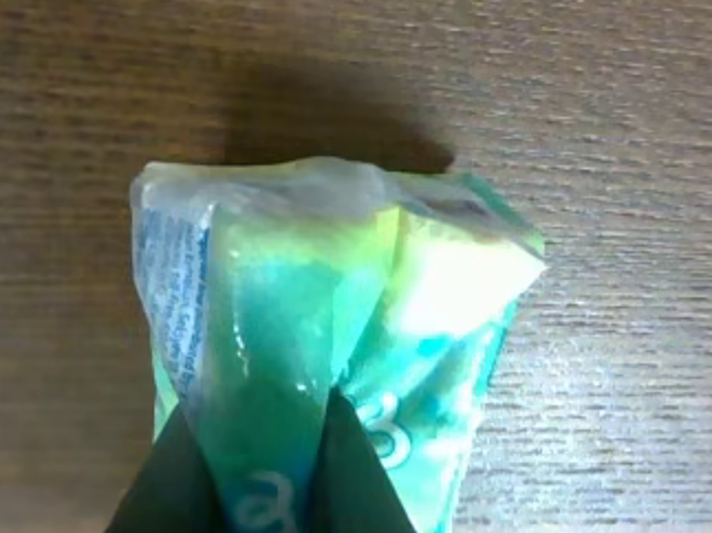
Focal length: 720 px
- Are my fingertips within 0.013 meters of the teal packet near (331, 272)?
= No.
